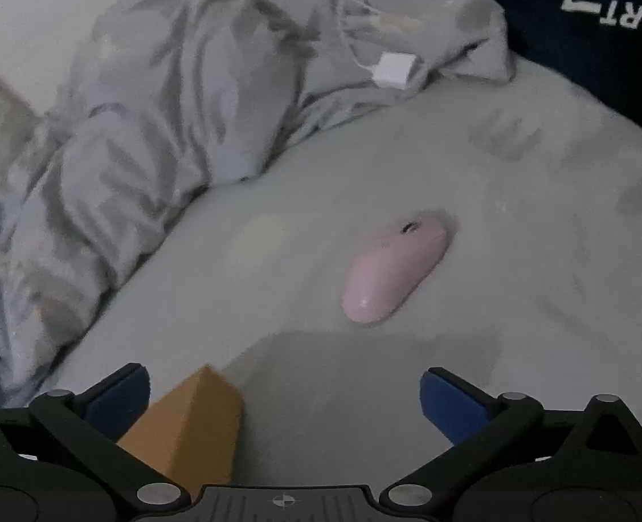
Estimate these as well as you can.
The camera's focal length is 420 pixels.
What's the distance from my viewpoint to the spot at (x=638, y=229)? In camera coordinates, the spot at (x=638, y=229) has a depth of 25.7 centimeters.
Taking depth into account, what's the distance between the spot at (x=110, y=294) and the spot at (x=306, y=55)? The estimated distance from the spot at (x=306, y=55) to the spot at (x=110, y=294) is 50.2 centimeters.
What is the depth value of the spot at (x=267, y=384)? The distance from the camera to the spot at (x=267, y=384) is 36.9 centimeters.
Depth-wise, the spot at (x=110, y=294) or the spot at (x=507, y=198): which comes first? Weighing the spot at (x=110, y=294) against the spot at (x=507, y=198) for camera distance, the nearer is the spot at (x=507, y=198).
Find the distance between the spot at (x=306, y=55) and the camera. The spot at (x=306, y=55) sits 61.1 centimeters from the camera.
